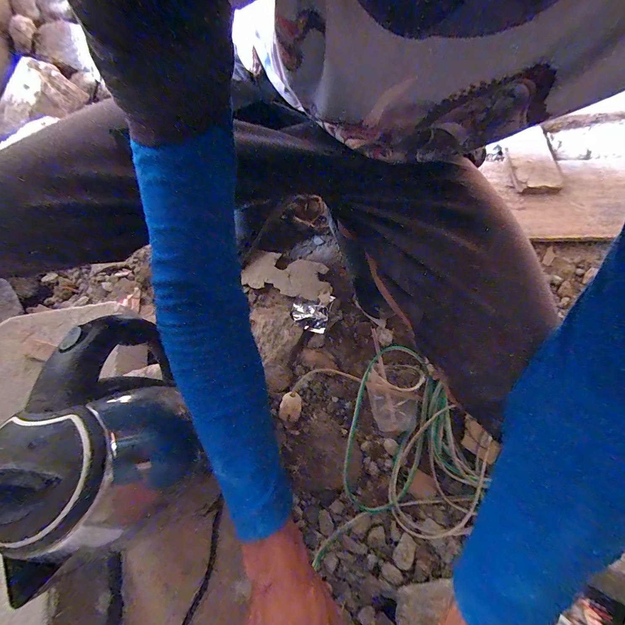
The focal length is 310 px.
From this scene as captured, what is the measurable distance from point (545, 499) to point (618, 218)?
0.721m

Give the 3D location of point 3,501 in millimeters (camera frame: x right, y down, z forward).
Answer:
(-193, 118, 194)

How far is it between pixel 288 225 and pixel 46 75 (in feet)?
2.318

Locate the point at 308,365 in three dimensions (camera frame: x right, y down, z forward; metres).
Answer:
(-0.008, 0.097, 0.564)

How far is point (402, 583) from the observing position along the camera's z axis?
452mm

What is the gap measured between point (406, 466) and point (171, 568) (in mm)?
360

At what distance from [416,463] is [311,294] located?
34.6 cm

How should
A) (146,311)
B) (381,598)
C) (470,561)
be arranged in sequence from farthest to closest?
(146,311) → (381,598) → (470,561)

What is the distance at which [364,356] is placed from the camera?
1.890 feet

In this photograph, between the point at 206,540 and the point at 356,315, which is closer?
the point at 206,540

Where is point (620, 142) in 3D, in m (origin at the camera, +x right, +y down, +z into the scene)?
(0.694, -0.383, 0.700)

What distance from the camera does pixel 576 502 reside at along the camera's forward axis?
20.6cm

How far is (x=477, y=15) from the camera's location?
0.431 ft

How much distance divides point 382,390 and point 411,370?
72 mm

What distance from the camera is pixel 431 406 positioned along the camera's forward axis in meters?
0.526

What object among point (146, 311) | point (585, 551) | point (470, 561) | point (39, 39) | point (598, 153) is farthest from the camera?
point (39, 39)

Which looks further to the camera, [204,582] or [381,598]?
[381,598]

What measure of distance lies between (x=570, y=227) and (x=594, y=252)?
67 millimetres

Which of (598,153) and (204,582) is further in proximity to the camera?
(598,153)

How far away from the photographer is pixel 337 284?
0.616 meters

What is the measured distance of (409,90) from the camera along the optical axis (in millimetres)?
226

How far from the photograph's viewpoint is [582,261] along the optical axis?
0.630m

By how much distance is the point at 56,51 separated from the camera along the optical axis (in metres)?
0.809
